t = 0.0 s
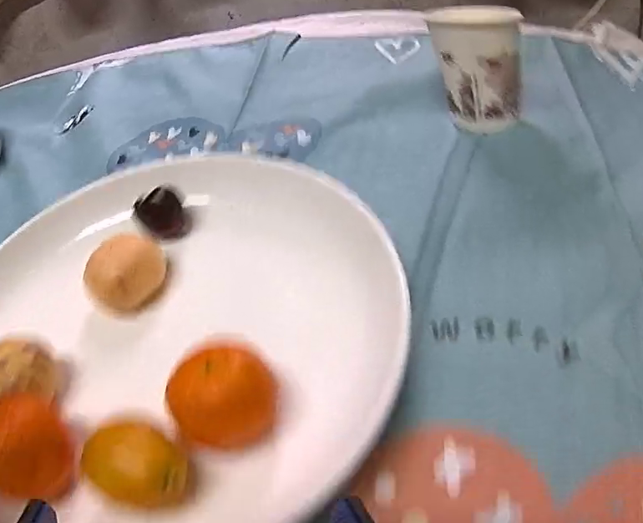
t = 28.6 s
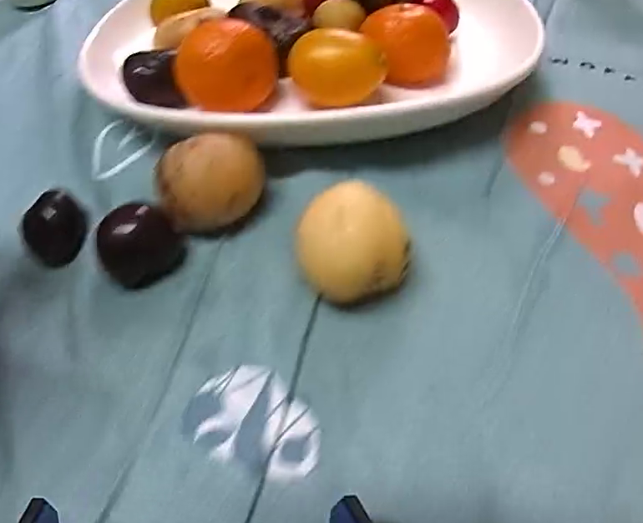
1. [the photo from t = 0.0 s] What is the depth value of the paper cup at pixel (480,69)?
12.6 in.
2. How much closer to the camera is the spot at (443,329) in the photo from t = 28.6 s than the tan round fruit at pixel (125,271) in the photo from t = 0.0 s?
3.1 in.
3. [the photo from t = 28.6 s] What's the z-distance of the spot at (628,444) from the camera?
5.4 in.
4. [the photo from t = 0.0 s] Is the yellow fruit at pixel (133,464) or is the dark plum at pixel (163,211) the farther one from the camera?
The dark plum.
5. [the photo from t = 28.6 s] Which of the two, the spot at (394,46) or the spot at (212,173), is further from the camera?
The spot at (394,46).
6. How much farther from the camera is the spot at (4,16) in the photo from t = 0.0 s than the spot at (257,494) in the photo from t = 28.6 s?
32.4 in.
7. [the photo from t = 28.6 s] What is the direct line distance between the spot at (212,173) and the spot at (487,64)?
6.5 in.
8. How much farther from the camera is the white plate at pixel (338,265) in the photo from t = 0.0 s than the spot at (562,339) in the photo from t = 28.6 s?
3.5 in.
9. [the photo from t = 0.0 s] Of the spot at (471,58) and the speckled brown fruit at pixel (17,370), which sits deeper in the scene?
The spot at (471,58).
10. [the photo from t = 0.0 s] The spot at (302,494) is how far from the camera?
6.2 in.
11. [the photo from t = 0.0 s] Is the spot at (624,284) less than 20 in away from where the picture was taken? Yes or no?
Yes.
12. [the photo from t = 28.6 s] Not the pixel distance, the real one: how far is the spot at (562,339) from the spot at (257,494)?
4.5 in.
